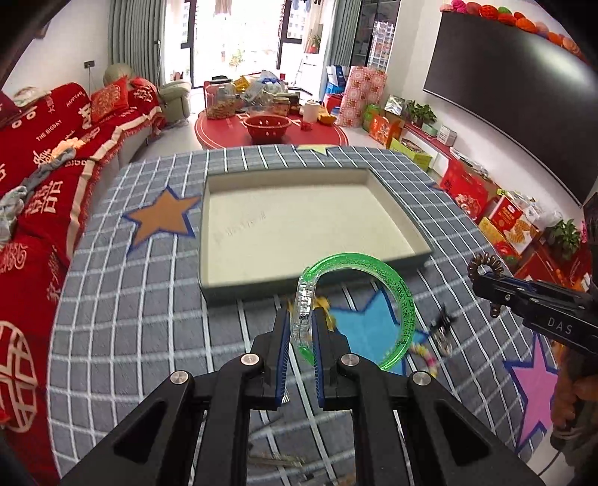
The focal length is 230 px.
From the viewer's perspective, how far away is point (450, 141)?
1.63 m

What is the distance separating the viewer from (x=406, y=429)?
0.170 feet

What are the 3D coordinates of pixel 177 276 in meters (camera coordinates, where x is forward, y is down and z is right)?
(0.241, 0.024, -0.145)

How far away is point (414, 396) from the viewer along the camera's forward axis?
5.4 cm

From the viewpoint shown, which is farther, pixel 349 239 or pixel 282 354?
pixel 349 239

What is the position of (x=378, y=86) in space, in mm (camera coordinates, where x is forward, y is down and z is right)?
(1941, -1863, 845)

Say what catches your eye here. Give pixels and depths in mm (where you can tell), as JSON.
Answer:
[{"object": "green bangle", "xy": [392, 276]}, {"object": "checked cloth", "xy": [123, 306], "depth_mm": 204}, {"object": "big flat box", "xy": [302, 224], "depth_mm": 315}]

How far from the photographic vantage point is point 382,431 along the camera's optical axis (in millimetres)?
42

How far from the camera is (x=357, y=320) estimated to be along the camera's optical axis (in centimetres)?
23.4

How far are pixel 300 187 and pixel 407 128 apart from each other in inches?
84.42

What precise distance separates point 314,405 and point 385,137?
238.0 cm

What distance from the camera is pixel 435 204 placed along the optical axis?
1.358 ft

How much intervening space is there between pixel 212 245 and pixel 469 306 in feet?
1.18

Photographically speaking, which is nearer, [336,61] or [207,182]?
[207,182]

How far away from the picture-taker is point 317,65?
273.7 centimetres

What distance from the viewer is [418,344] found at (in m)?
0.22

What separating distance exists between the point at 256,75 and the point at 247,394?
5.745 feet

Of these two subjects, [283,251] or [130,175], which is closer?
[283,251]
